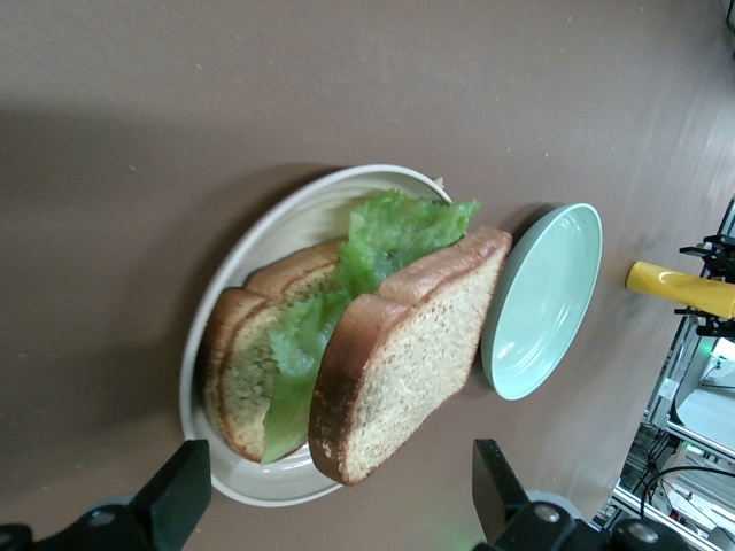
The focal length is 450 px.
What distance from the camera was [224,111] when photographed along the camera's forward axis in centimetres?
18.0

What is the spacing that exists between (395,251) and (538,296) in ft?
0.88

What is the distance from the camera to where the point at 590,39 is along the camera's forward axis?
0.36m

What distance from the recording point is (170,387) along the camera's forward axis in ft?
0.67

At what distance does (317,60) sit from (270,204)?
69 mm

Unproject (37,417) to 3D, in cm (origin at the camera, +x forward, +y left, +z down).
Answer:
(16.9, 12.8, 5.2)

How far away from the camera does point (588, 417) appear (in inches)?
31.42

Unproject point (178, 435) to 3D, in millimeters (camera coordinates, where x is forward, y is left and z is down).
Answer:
(215, 94, 76)

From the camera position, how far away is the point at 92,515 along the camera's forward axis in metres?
0.10

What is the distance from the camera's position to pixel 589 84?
0.39 m

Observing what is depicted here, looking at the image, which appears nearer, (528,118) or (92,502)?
(92,502)

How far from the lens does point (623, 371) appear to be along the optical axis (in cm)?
87.4

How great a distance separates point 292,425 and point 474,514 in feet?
1.47

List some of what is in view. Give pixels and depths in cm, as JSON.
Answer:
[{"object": "sandwich", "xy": [402, 357], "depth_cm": 18.8}, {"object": "plate", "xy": [286, 224], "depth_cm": 20.1}]

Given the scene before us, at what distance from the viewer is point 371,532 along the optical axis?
1.240 feet

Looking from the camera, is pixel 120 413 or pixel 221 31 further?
pixel 120 413

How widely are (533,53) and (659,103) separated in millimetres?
313

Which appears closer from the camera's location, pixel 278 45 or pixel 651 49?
pixel 278 45
